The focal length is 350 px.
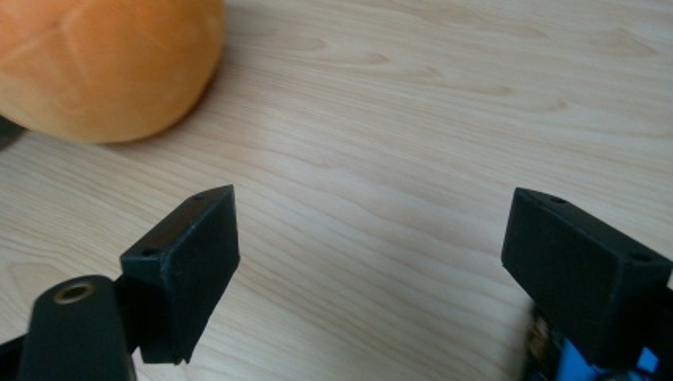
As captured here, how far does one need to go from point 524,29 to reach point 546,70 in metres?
0.041

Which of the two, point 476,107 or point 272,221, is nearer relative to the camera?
point 272,221

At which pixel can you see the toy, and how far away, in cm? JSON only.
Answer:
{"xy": [107, 65], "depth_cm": 16.1}

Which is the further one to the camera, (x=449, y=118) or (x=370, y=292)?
(x=449, y=118)

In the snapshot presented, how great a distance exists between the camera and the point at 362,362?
16.2 centimetres

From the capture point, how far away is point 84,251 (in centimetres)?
20.1

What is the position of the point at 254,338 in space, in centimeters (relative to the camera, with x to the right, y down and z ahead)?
(-4.0, 7.4, 17.1)

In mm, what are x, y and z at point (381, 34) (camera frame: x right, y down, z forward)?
(34, -116, 256)

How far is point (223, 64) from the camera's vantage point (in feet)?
0.846

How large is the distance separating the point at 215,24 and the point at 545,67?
0.213m

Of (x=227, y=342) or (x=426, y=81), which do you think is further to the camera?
(x=426, y=81)

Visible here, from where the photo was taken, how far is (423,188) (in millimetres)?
198

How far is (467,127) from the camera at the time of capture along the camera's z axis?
21.3 cm

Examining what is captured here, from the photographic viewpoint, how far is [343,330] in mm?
169

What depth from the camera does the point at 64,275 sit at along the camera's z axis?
19.5 centimetres

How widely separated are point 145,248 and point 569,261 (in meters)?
0.088

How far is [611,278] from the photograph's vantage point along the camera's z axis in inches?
2.54

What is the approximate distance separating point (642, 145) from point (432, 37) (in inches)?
5.75
